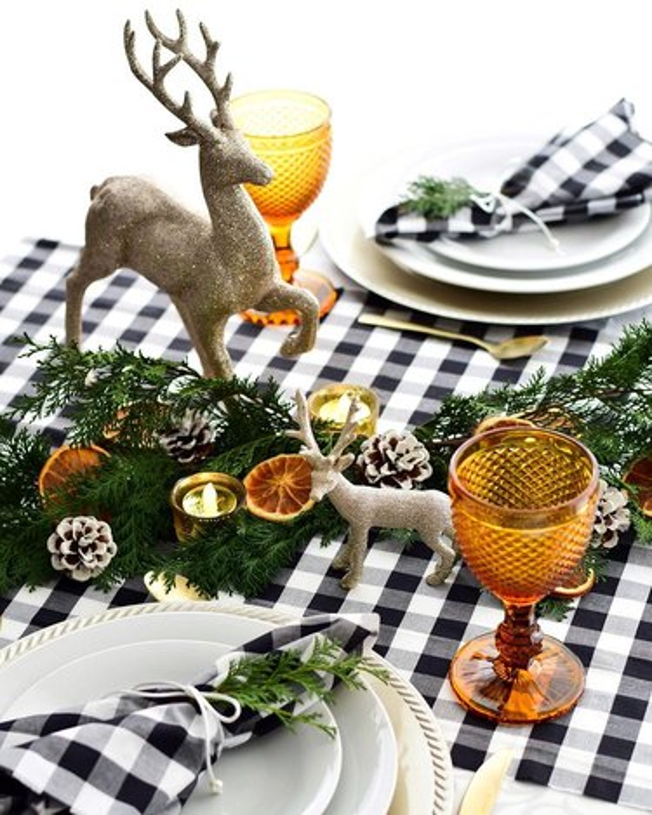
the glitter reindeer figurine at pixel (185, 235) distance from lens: 165 centimeters
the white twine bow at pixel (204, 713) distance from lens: 133 centimeters
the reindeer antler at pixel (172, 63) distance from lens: 155 centimeters
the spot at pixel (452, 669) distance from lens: 146 centimeters
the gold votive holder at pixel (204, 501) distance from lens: 157 centimeters
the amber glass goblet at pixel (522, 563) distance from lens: 138 centimeters
